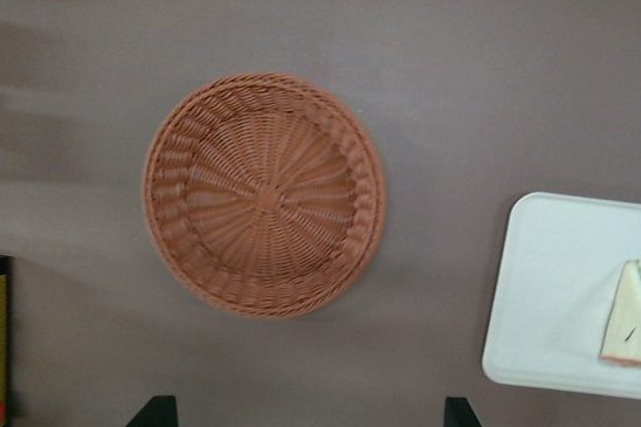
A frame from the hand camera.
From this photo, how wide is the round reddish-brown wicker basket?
291 millimetres
